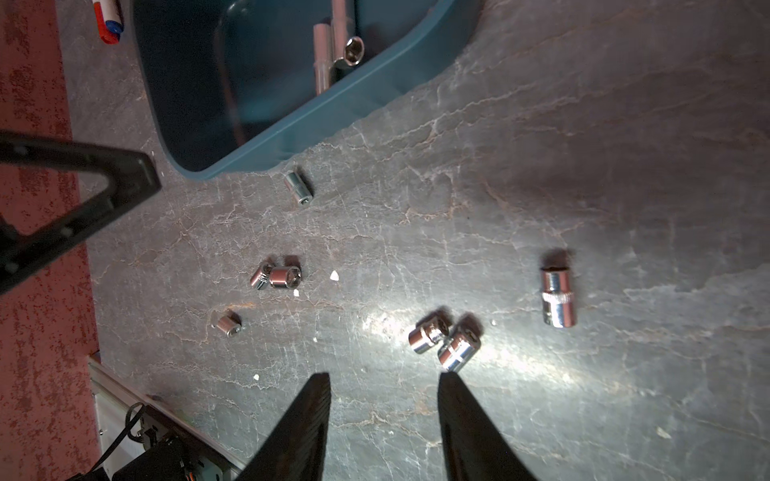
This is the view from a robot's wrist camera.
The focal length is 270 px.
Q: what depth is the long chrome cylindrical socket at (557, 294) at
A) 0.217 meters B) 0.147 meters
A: B)
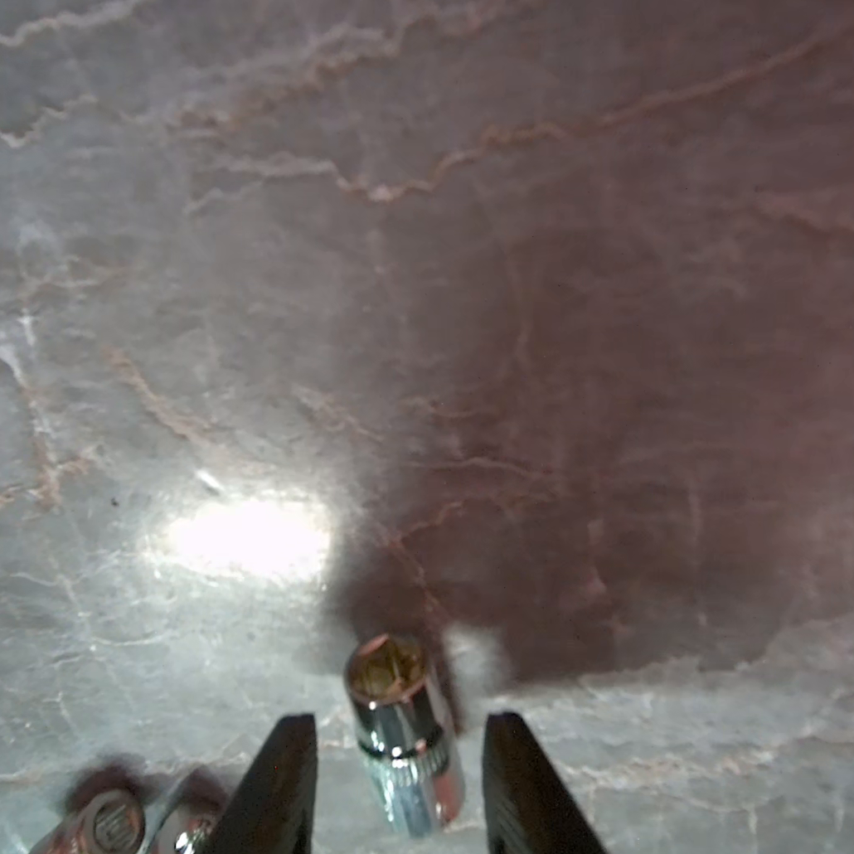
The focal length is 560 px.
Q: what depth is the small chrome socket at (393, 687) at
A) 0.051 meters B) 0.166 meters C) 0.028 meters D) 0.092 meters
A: D)
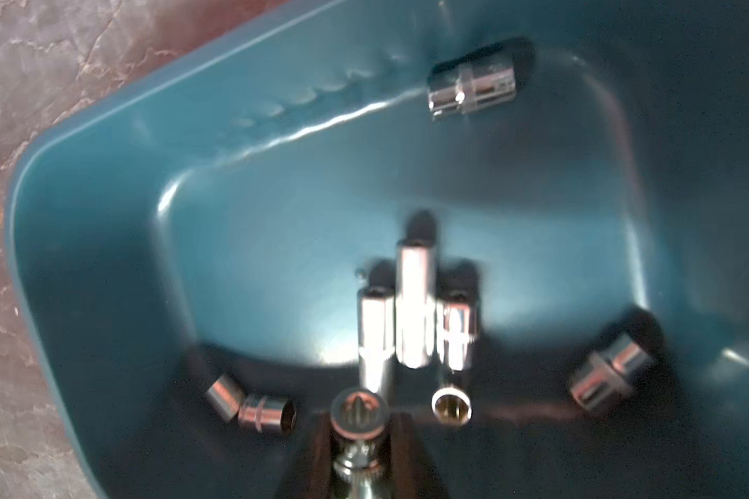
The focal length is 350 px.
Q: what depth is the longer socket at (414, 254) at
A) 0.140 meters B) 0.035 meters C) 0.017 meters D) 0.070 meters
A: A)
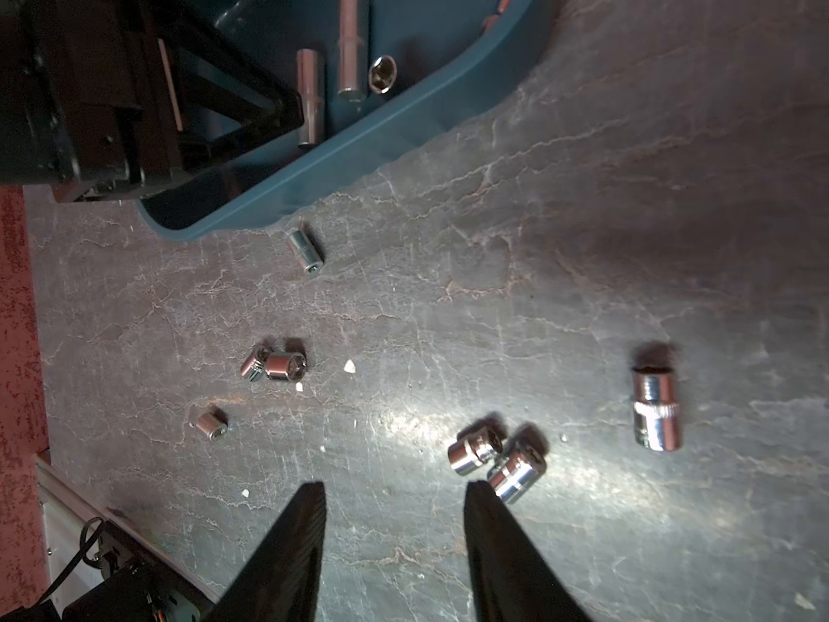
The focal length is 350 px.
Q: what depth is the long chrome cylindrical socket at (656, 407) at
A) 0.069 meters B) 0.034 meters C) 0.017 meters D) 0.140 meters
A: D)
